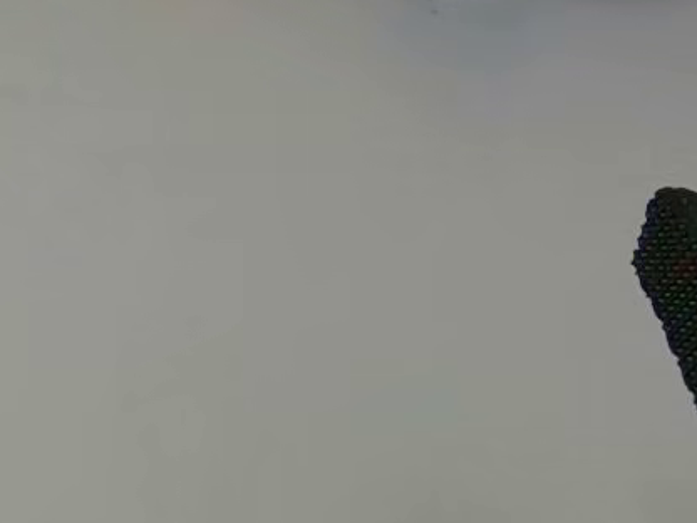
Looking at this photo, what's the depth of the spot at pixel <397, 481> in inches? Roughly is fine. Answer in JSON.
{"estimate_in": 11}
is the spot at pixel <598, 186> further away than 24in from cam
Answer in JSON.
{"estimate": false}
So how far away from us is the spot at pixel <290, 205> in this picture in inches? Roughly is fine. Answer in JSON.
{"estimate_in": 15}
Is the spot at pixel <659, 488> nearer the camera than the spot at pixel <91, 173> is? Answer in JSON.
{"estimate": true}
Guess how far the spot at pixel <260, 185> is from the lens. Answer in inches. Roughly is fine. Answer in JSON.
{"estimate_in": 15}
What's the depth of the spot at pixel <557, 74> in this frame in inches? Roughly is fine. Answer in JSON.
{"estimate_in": 18}
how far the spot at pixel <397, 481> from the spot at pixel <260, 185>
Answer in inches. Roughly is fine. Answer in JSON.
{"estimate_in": 5}
